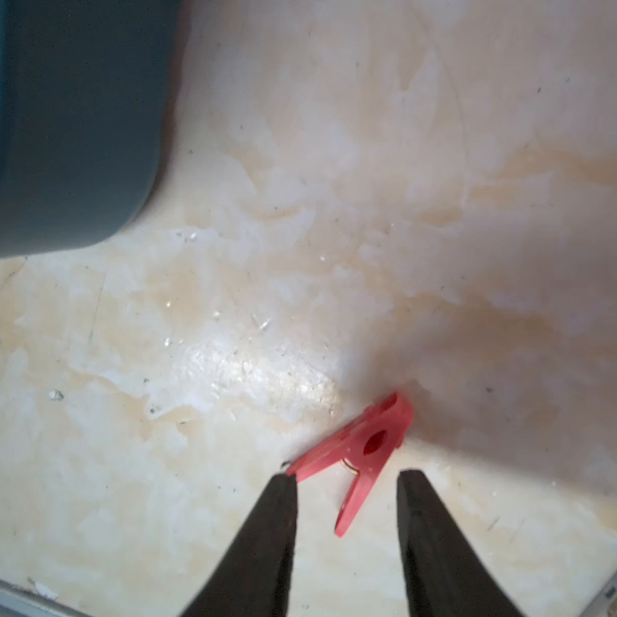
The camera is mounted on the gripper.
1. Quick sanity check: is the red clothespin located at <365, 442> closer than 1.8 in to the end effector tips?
Yes
